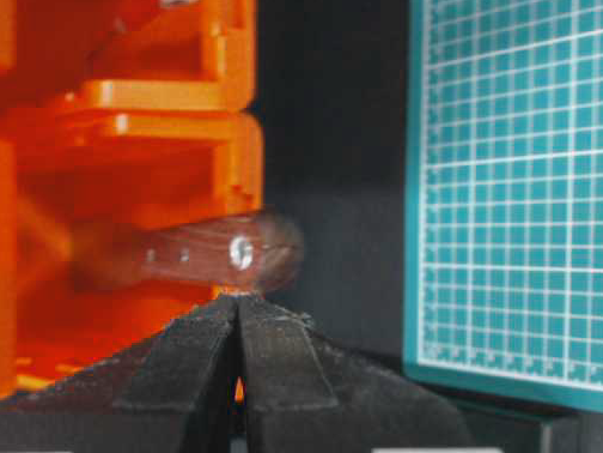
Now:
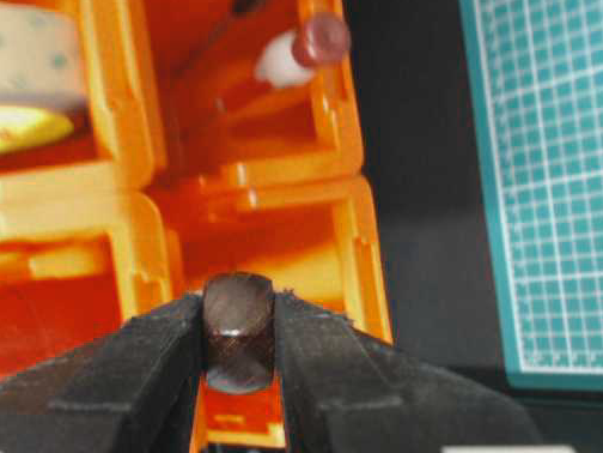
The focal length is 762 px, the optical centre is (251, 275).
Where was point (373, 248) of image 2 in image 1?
[257, 201]
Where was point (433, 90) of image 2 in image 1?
[371, 50]
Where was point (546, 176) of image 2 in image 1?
[471, 156]
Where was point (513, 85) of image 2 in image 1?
[452, 53]
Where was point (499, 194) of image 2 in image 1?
[421, 171]
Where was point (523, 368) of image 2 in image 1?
[420, 360]
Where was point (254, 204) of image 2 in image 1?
[121, 131]
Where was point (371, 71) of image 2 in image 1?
[312, 22]
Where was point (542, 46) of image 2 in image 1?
[487, 13]
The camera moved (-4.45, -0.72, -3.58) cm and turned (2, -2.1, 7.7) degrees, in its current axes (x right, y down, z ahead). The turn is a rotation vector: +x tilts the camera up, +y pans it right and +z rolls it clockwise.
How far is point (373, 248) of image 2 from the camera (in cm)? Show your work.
Same point in image 1: (257, 201)
Lens distortion: small
With the camera's turn undone = (257, 201) rotated by (-2, 2.1, -7.7) degrees = (277, 226)
Parallax in x = 277 − 373 = -96 px
Pixels from centre = 277 − 251 = 26 px
Depth = (focal length × move right − pixels from centre × move ahead) ÷ parallax = (762 × (-4.45) − 26 × (-3.58)) ÷ (-96) = (-3390.9 − (-93.08)) ÷ (-96) = -3297.82 ÷ (-96) = 34.4 cm
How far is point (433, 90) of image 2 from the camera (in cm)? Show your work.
Same point in image 1: (371, 50)
Lens distortion: small
With the camera's turn undone = (371, 50) rotated by (-2, 2.1, -7.7) degrees = (369, 62)
Parallax in x = 369 − 433 = -64 px
Pixels from centre = 369 − 251 = 118 px
Depth = (focal length × move right − pixels from centre × move ahead) ÷ parallax = (762 × (-4.45) − 118 × (-3.58)) ÷ (-64) = (-3390.9 − (-422.44)) ÷ (-64) = -2968.46 ÷ (-64) = 46.4 cm
